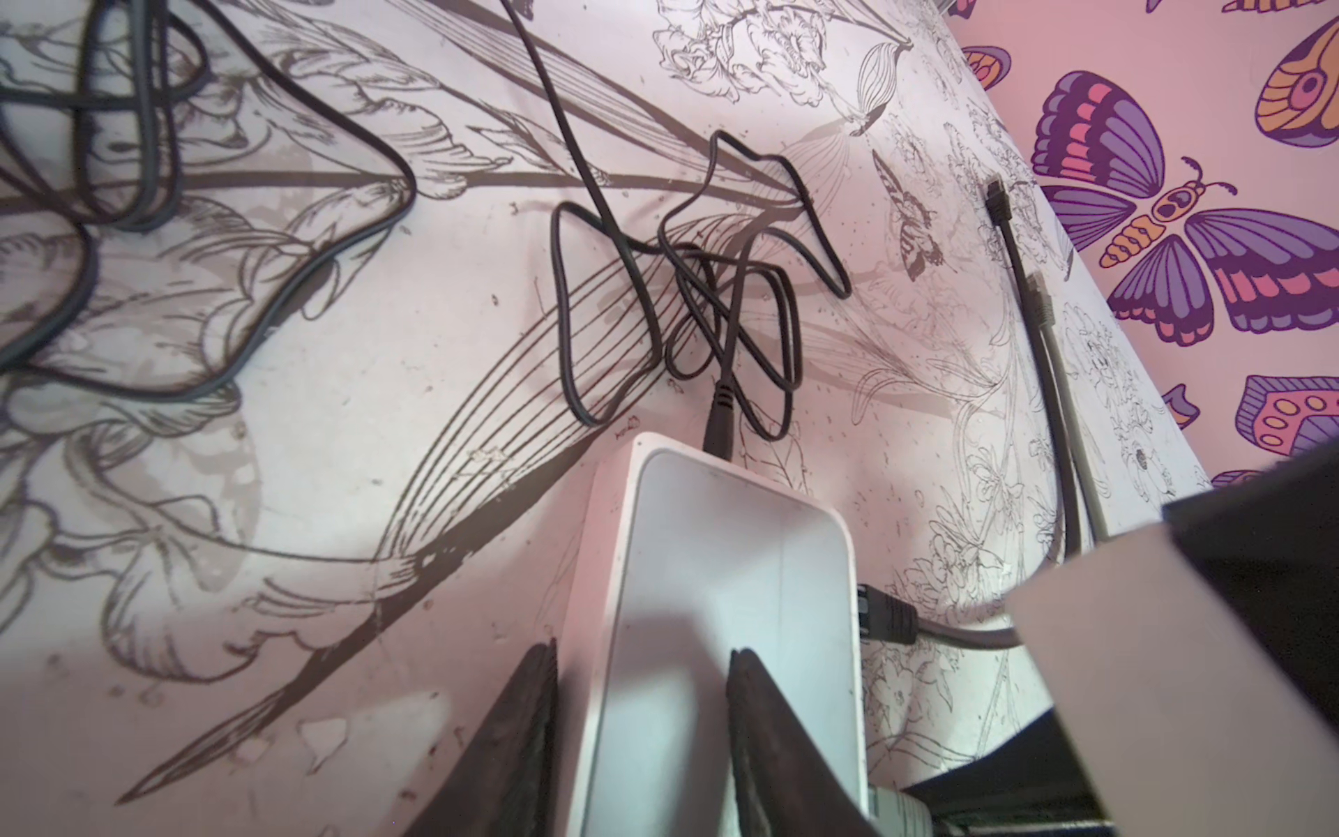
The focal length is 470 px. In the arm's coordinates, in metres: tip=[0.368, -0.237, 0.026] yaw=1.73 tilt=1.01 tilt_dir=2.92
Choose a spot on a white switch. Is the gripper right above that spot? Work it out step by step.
White switch: at (731, 552)
Going straight down, the gripper lands at: (638, 680)
Offset right in the picture: about 0.017 m
Offset up in the picture: about 0.023 m
Picture right, in the arm's axes = (cos(yaw), sin(yaw)) = (cos(1.73), sin(1.73)) = (-0.159, 0.987)
Picture up, in the arm's axes = (-sin(yaw), cos(yaw)) = (-0.987, -0.159)
Move = offset right * picture right + offset up * picture up = 0.017 * (-0.159, 0.987) + 0.023 * (-0.987, -0.159) = (-0.025, 0.013) m
New position = tip + move = (0.368, -0.237) + (-0.025, 0.013) = (0.343, -0.224) m
Distance to move = sqrt((-0.025)^2 + 0.013^2) = 0.028 m
Lined up (within 0.02 m)? 0.028 >= 0.02, so no
